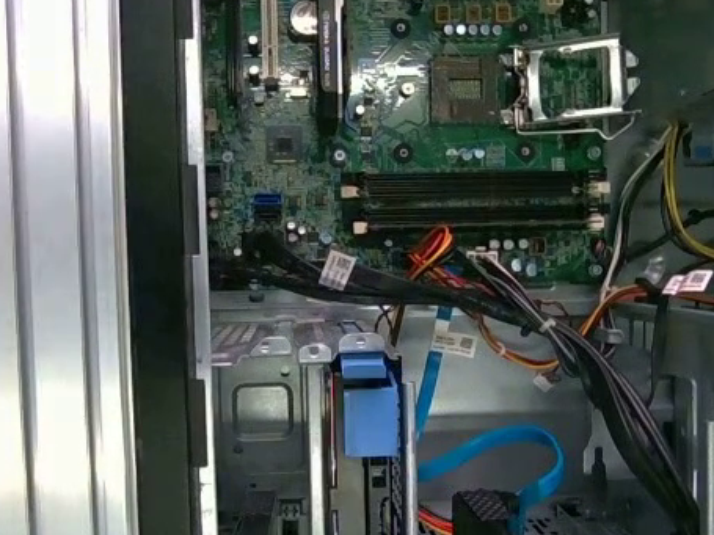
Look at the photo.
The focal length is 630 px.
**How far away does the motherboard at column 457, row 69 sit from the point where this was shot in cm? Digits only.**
37.8

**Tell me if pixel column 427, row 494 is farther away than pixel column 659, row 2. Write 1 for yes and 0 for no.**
1

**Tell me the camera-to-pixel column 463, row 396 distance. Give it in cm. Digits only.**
40.1

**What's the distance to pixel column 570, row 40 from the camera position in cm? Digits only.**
36.9

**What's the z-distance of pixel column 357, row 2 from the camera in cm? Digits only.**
37.4

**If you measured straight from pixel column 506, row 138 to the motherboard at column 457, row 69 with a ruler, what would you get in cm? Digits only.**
5.1

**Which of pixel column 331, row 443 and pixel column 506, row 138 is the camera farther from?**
pixel column 506, row 138

